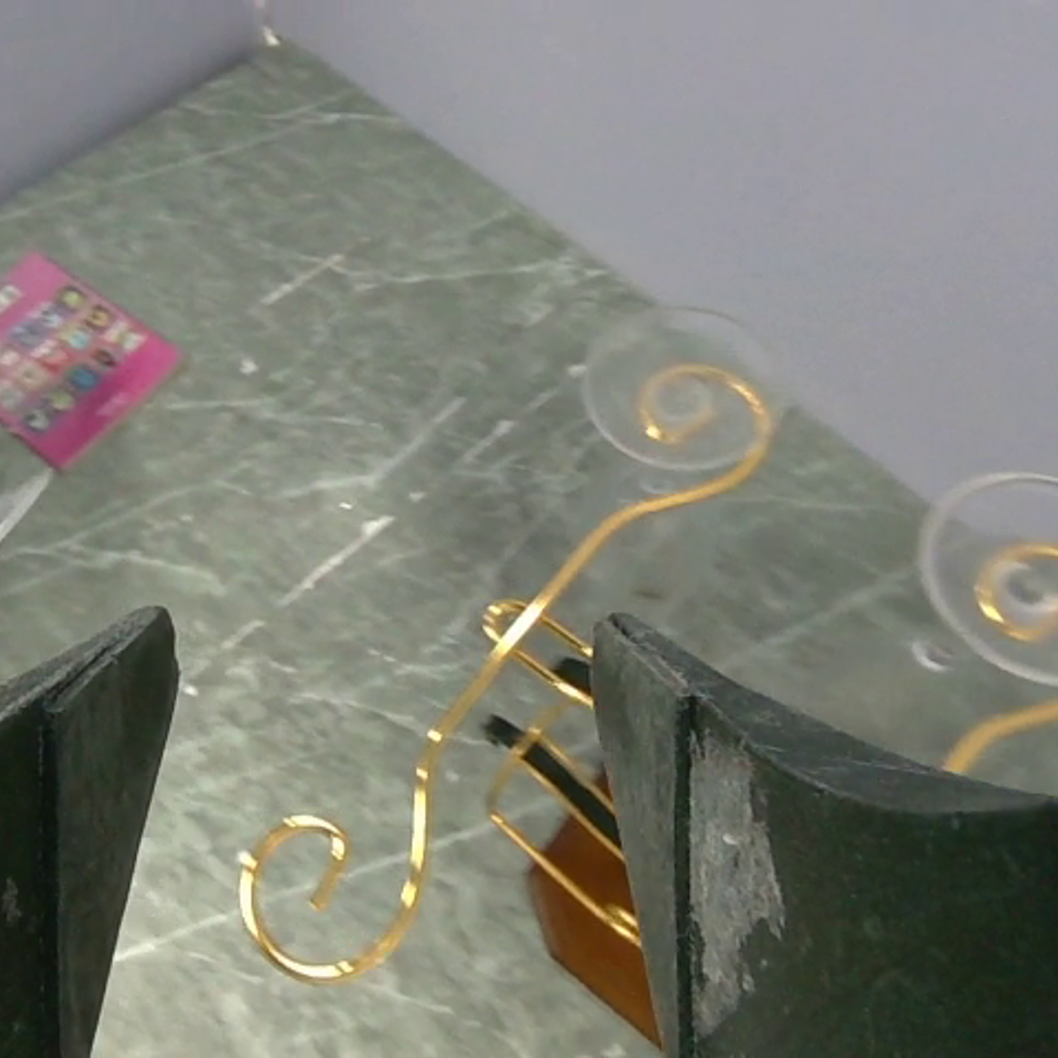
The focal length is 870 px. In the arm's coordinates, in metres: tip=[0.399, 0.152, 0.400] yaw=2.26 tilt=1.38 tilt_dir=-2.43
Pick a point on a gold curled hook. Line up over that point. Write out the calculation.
Gold curled hook: at (1015, 556)
Going straight down, the gripper lands at: (476, 877)
Offset right in the image ≈ 0.181 m
Offset up in the image ≈ 0.066 m
Image right, in the arm's axes = (cos(yaw), sin(yaw)) = (cos(2.26), sin(2.26)) = (-0.636, 0.772)
Image up, in the arm's axes = (-sin(yaw), cos(yaw)) = (-0.772, -0.636)
Move = offset right × image right + offset up × image up = 0.181 × (-0.636, 0.772) + 0.066 × (-0.772, -0.636) = (-0.166, 0.098) m
New position = tip + move = (0.399, 0.152) + (-0.166, 0.098) = (0.233, 0.250) m
Distance to move = √((-0.166)² + 0.098²) = 0.193 m
Lined up to begin with (within 0.02 m)? 0.193 ≥ 0.02, so no
